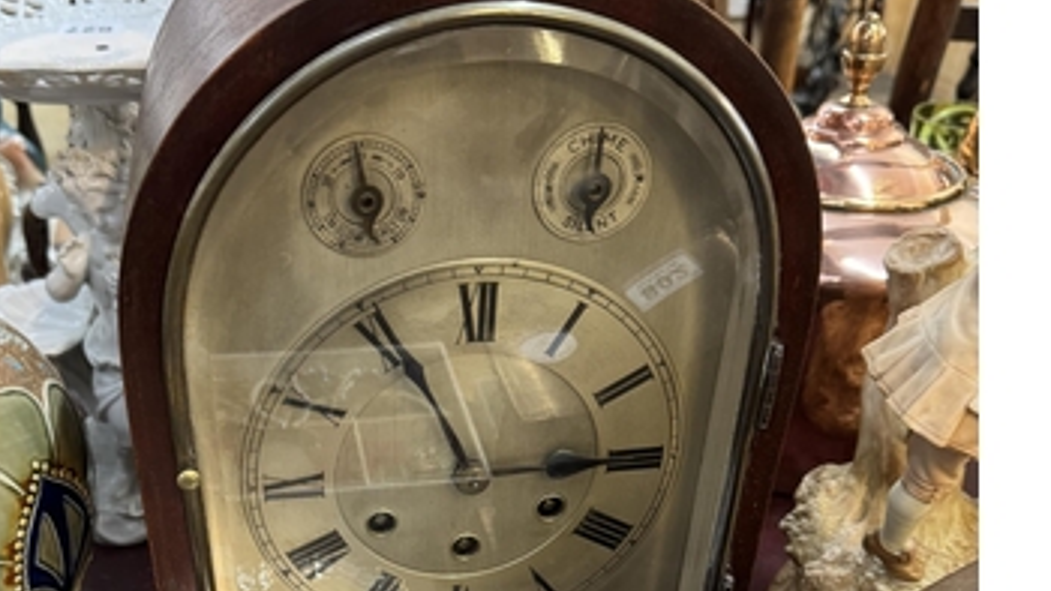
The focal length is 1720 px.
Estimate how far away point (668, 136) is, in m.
0.633
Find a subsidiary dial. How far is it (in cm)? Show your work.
Position in the image: (361, 196)
Edges: (313, 232), (412, 157)
Span in pixels = √((412 - 313)² + (232 - 157)²) = 124 px
Actual span ≈ 4.5 cm
Distance from the camera = focal length · actual span / span in pixels = 1720 · 4.5 / 124 = 62.4 cm
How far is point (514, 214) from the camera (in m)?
0.643
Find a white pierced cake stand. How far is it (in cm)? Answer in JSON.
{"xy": [88, 175], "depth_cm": 83.1}
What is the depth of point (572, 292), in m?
0.664
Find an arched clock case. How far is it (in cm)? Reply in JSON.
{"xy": [445, 349], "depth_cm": 67.0}
